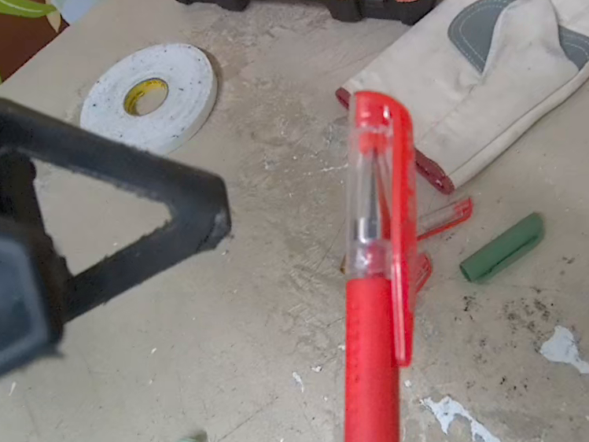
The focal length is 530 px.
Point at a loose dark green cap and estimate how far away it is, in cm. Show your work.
Pixel: (500, 248)
Opposite edges: (464, 277), (544, 222)
Apparent span = √((544 - 464)² + (277 - 222)²) = 97 px
True span ≈ 5.9 cm
Depth = focal length × true span / apparent span = 530 × 5.9 / 97 = 32.2 cm
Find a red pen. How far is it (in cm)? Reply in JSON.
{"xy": [371, 360], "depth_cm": 9.6}
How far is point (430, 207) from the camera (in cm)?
35.9
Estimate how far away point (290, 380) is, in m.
0.323
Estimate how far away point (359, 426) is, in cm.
9.4
